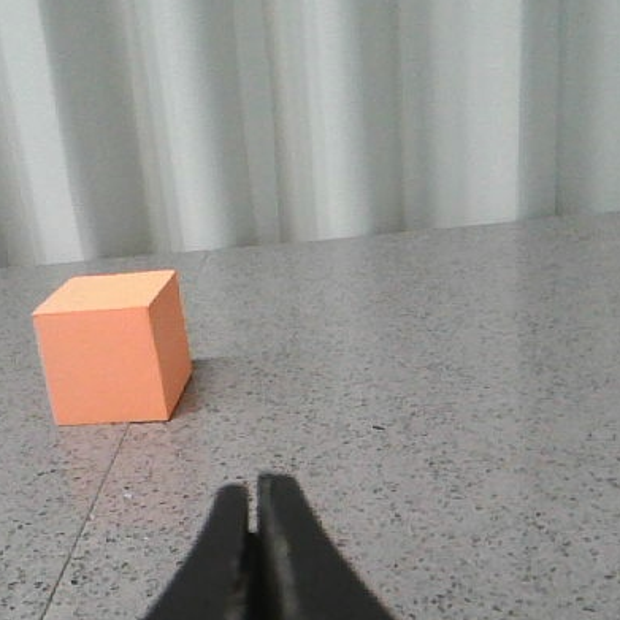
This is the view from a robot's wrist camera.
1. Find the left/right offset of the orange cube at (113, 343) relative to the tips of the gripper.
6.9 centimeters to the left
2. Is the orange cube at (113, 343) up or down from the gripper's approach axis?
down
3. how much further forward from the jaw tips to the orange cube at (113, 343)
25.9 centimeters
